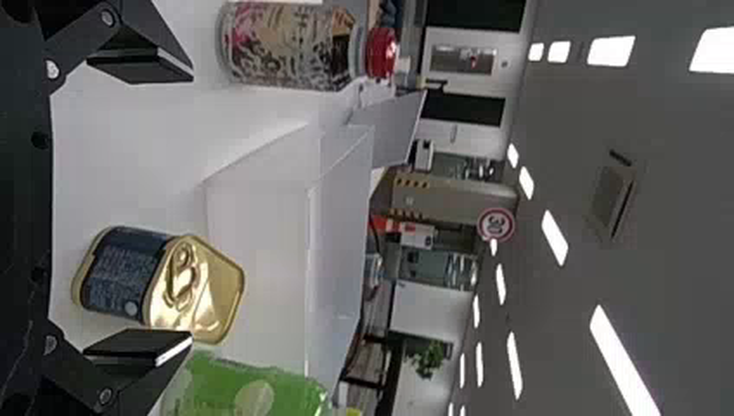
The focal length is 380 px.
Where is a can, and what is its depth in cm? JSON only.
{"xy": [156, 279], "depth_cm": 19.5}
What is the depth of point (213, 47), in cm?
28.6
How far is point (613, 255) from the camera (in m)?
3.635
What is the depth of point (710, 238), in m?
2.504
